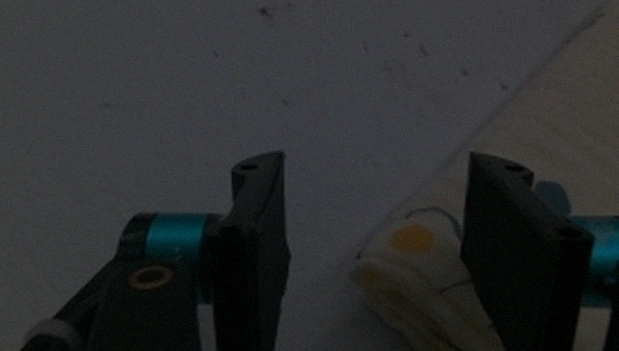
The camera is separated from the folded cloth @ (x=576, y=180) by 0.113 meters.
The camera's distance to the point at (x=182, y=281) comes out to 0.068 meters.
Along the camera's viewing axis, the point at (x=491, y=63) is 0.174 meters out.
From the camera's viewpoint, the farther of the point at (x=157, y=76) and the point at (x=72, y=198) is the point at (x=157, y=76).
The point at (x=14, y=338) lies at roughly 0.117 meters from the camera.
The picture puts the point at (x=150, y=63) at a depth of 0.166 meters.
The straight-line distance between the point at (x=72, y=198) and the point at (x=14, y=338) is 0.038 meters.
